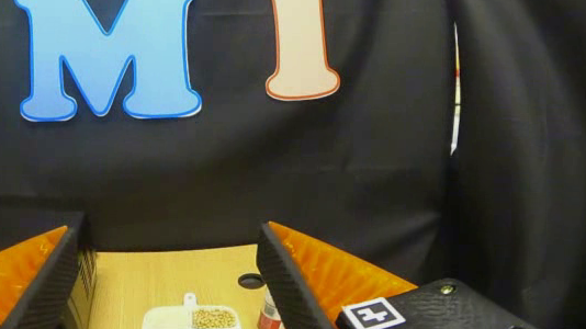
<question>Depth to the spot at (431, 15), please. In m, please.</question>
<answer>0.734 metres</answer>
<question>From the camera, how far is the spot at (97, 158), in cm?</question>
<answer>57.7 centimetres</answer>
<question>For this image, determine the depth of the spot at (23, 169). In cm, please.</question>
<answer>52.6 centimetres</answer>
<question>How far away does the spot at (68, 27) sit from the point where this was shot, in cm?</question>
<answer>46.7 centimetres</answer>
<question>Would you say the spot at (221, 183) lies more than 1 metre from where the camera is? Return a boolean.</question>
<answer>False</answer>
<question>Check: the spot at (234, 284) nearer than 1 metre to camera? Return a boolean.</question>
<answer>True</answer>
